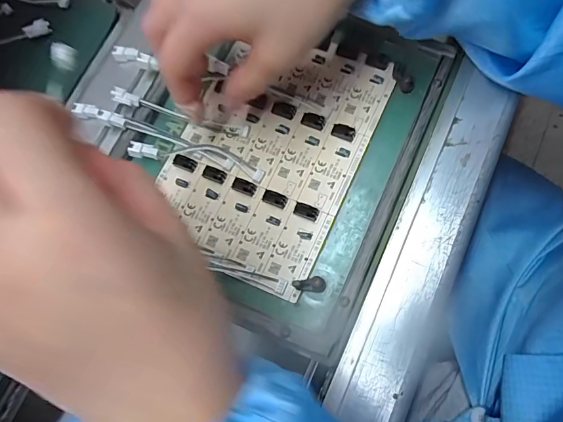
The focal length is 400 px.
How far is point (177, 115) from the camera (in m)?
0.283
